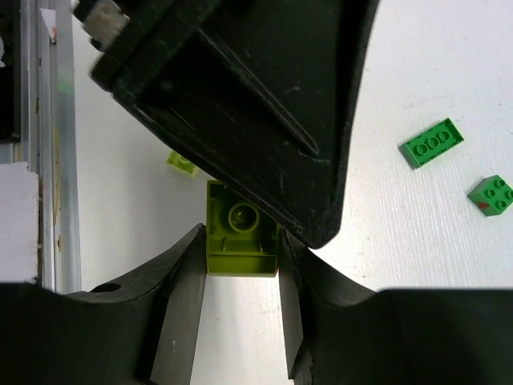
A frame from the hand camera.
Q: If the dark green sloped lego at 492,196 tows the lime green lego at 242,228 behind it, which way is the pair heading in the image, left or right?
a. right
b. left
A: a
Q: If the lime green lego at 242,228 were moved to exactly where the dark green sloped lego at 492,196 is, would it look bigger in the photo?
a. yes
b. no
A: b
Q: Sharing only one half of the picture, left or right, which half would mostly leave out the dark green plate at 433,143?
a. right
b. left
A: b
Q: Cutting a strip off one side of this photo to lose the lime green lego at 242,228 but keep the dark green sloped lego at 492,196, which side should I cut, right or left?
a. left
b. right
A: a
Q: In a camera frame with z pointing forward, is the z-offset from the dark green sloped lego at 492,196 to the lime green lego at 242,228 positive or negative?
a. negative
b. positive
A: a
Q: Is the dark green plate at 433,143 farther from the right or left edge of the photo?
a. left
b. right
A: a
